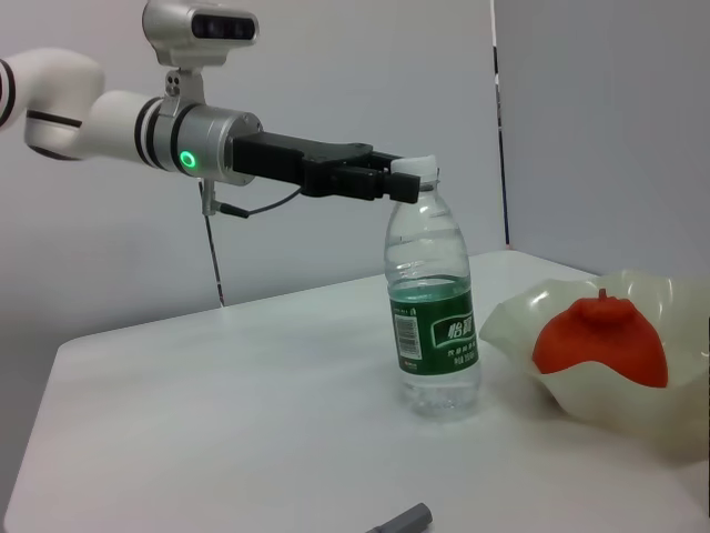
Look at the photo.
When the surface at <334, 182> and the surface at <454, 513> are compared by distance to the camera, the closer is the surface at <454, 513>.
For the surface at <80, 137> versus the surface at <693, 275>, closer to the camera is the surface at <80, 137>.
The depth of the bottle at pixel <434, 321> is 465 mm.
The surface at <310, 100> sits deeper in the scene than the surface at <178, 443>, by 336 mm.
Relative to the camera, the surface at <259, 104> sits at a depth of 821 mm.
